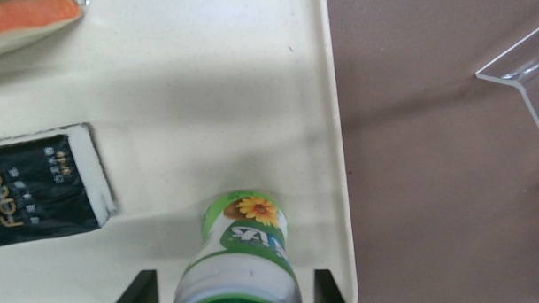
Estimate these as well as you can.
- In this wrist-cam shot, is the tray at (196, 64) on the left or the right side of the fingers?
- Easy: left.
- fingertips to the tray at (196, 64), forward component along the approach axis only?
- 1.3 in forward.
